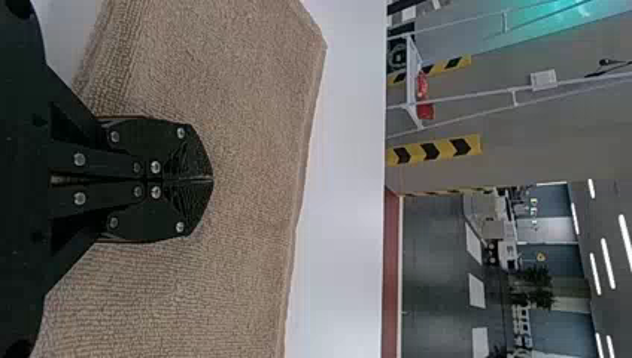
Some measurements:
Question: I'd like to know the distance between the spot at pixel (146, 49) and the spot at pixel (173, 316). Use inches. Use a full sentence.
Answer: Measured point to point, the spot at pixel (146, 49) and the spot at pixel (173, 316) are 6.6 inches apart.

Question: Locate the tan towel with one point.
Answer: (246, 90)

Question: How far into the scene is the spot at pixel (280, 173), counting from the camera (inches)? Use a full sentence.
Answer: In camera coordinates, the spot at pixel (280, 173) has a depth of 11.4 inches.

